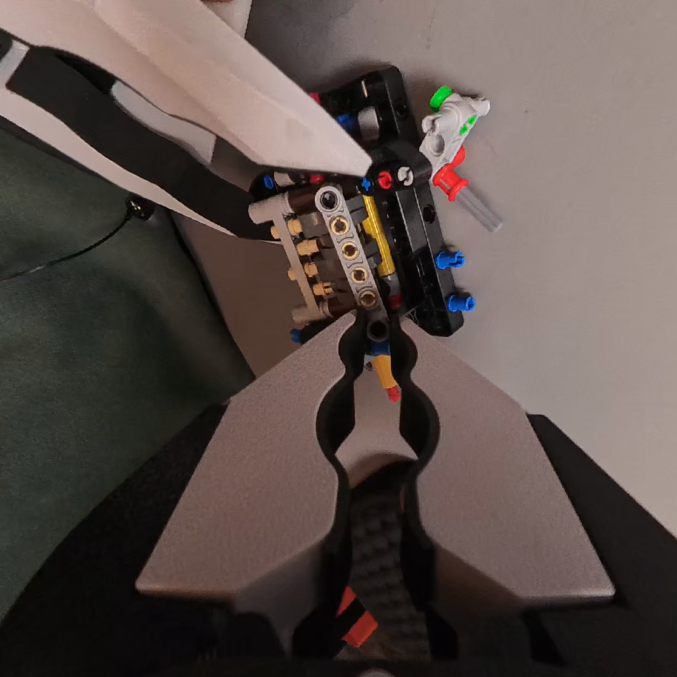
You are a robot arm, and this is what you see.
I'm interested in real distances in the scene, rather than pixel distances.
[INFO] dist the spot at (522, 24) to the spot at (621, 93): 3.1 centimetres
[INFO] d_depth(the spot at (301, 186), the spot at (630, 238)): 3.5 centimetres
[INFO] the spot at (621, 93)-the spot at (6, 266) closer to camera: the spot at (621, 93)
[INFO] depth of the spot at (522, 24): 12.1 centimetres
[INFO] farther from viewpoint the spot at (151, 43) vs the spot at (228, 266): the spot at (228, 266)
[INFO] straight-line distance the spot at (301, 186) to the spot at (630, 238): 9.7 centimetres
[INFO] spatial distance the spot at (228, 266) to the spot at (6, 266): 10.5 centimetres
